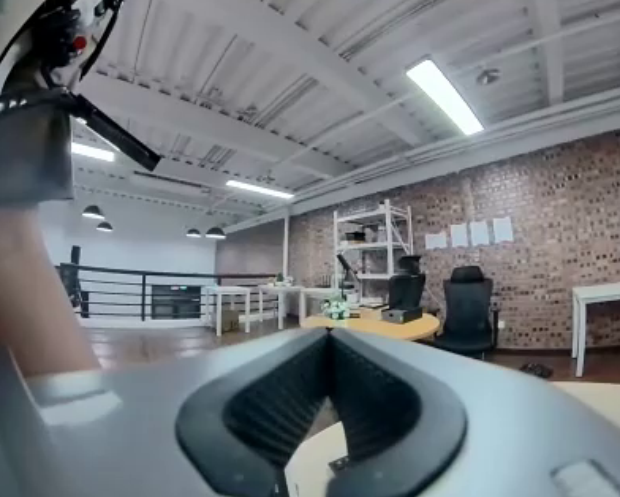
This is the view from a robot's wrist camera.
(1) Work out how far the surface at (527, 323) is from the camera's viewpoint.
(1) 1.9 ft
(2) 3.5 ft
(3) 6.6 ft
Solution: 3
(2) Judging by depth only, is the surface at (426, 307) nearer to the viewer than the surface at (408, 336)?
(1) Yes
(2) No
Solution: 2
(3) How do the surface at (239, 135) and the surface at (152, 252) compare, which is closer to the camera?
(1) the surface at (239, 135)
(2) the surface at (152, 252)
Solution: 1
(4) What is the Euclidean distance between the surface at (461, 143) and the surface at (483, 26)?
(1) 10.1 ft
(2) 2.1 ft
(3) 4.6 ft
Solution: 3
